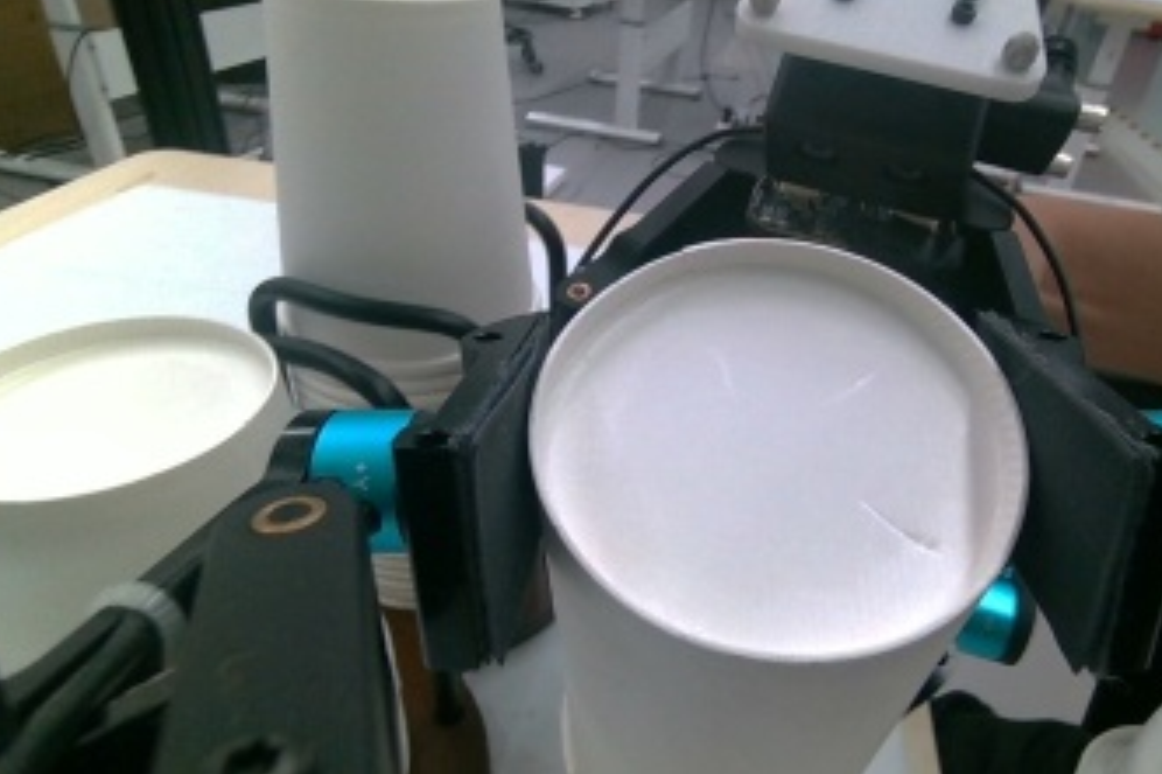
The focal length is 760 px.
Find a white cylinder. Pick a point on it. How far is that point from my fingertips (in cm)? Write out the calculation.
Where the fingertips would meet: at (758, 410), depth ≈ 11.4 cm
White cylinder: at (390, 92), depth ≈ 17.2 cm
Forward = object depth − fingertip depth = 17.2 − 11.4 = 5.8 cm
Right of the fingertips ≈ -7.9 cm
Down from the fingertips ≈ -6.8 cm
Straight-line distance = √(forward² + right² + down²) = √(5.8² + (-7.9)² + (-6.8)²) = 11.9 cm
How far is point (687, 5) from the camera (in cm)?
298.9
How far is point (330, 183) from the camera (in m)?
0.181
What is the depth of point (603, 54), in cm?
354.4
